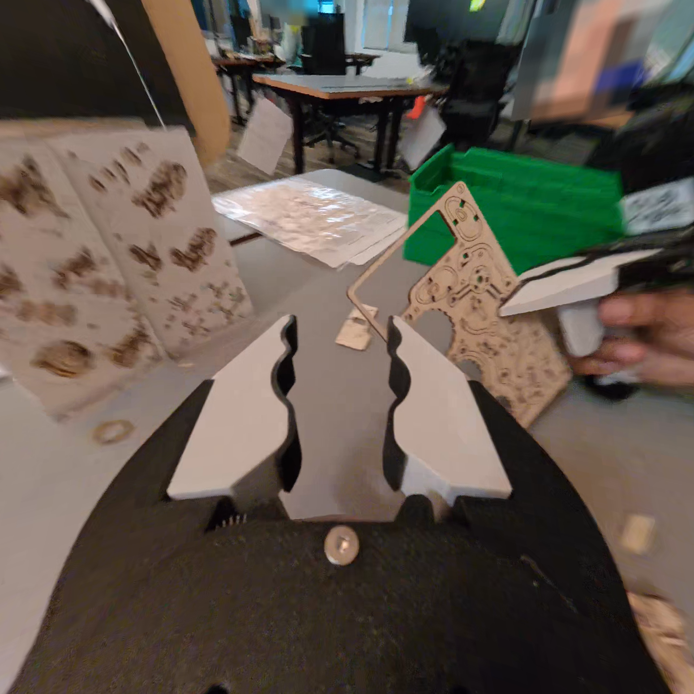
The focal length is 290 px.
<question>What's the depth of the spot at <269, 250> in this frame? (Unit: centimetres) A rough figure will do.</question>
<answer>I'd estimate 40 centimetres.</answer>
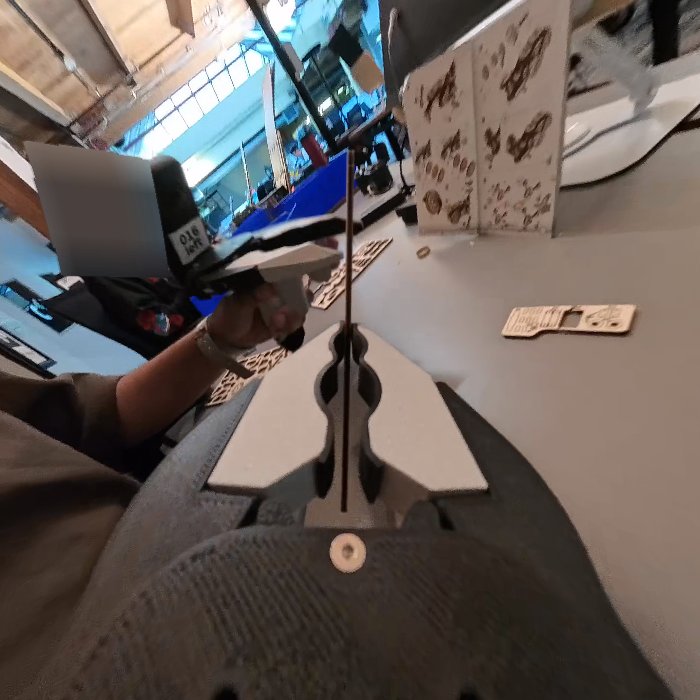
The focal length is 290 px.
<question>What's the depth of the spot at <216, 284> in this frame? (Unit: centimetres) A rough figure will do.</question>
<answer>I'd estimate 23 centimetres.</answer>
